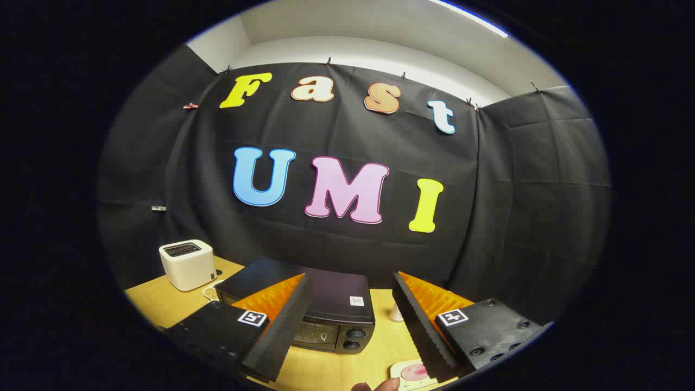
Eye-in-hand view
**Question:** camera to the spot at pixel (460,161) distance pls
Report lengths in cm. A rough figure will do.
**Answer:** 88 centimetres.

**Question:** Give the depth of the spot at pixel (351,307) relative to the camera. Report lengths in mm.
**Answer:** 302 millimetres.

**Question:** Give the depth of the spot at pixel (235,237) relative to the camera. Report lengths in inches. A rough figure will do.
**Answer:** 30 inches.

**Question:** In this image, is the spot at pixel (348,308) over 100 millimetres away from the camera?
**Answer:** Yes.

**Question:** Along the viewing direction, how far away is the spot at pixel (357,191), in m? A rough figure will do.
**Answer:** 0.81 metres.

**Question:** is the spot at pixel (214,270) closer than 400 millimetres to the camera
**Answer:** No.

